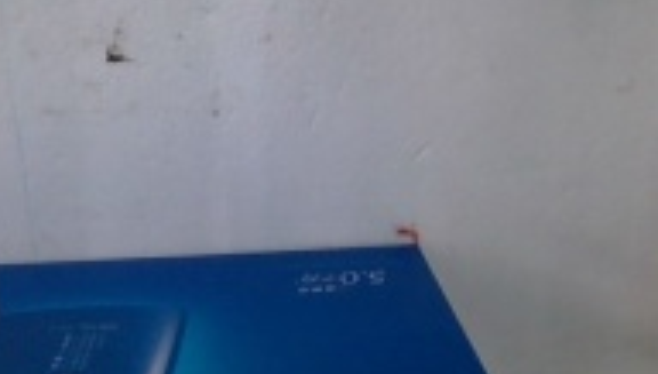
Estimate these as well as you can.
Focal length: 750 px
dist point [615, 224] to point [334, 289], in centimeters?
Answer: About 12.8 cm, straight-line.
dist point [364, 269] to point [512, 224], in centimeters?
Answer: About 6.9 cm, straight-line.
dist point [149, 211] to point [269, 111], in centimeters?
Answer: About 6.2 cm, straight-line.
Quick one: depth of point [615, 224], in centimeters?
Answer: That's 31.8 cm.
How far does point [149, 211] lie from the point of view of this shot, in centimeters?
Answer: It's 29.2 cm away.
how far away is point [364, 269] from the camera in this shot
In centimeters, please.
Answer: I'd estimate 28.4 cm.
